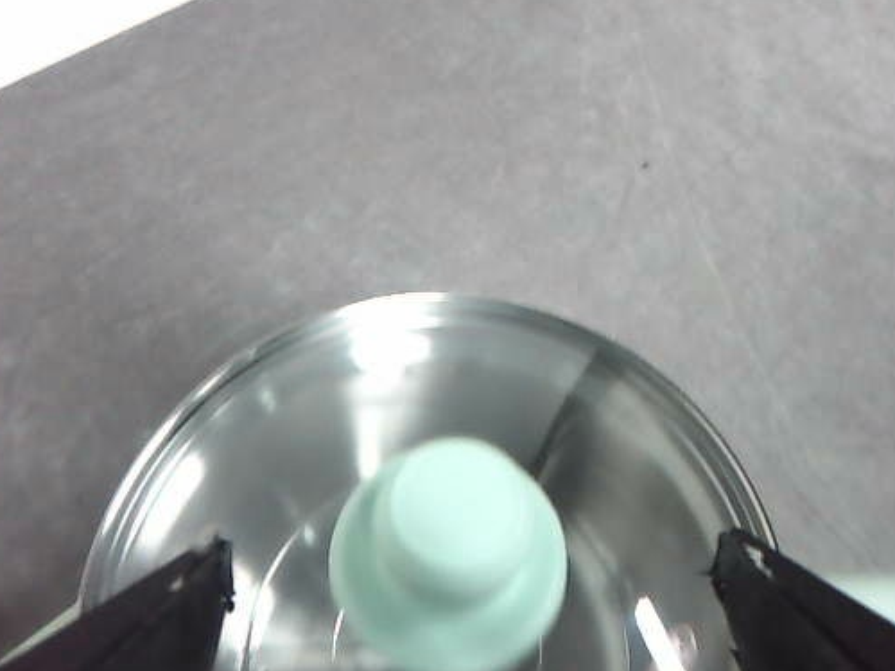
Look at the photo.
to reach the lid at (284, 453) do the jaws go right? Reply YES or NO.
NO
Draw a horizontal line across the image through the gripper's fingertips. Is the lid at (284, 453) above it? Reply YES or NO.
YES.
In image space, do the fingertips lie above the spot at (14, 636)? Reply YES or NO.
YES.
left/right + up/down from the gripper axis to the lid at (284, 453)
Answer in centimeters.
Left 5.2 cm and down 2.7 cm.
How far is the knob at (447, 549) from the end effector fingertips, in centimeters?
roughly 2.7 cm
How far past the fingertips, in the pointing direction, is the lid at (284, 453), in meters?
0.089 m.
